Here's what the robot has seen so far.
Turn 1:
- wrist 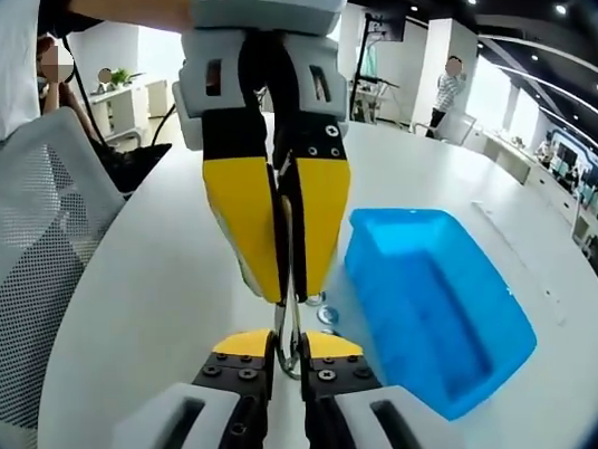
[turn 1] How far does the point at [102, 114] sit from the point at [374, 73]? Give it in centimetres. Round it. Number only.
349

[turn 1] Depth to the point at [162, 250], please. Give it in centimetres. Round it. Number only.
19

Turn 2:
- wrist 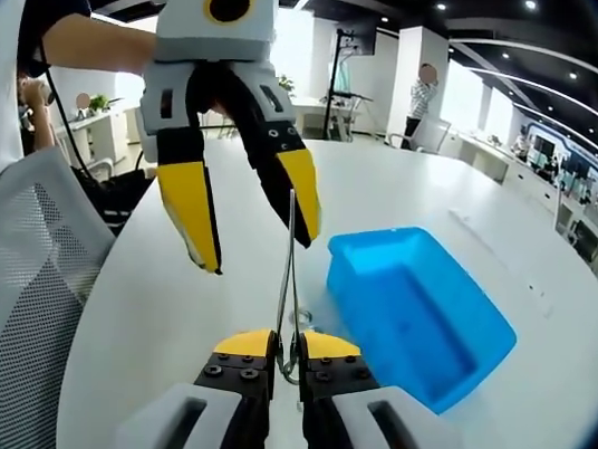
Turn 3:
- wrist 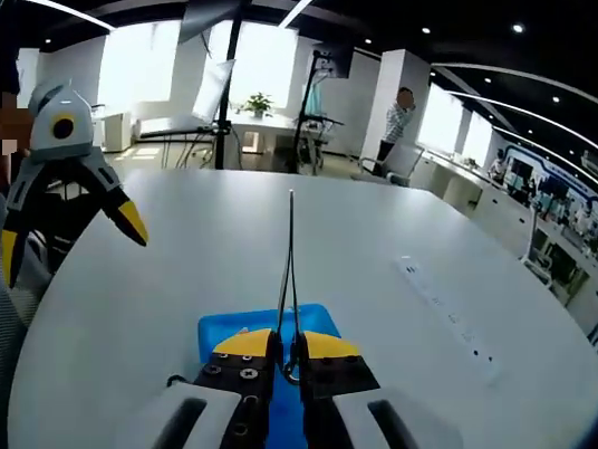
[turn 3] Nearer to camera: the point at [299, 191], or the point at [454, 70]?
point at [299, 191]

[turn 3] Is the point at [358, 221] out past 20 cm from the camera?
Yes.

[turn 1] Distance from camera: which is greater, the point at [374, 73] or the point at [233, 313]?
point at [374, 73]

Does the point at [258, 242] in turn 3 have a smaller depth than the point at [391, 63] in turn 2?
Yes.

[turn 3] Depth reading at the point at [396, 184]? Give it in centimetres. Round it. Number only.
211

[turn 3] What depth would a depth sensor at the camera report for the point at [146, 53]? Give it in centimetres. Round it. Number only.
277

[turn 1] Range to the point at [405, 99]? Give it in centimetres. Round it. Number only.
374

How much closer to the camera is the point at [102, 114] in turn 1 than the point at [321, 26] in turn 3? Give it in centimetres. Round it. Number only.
99

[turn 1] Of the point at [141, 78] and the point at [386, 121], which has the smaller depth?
point at [141, 78]

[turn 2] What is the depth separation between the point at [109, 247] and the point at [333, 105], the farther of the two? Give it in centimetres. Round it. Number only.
187

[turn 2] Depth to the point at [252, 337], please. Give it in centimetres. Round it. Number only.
10

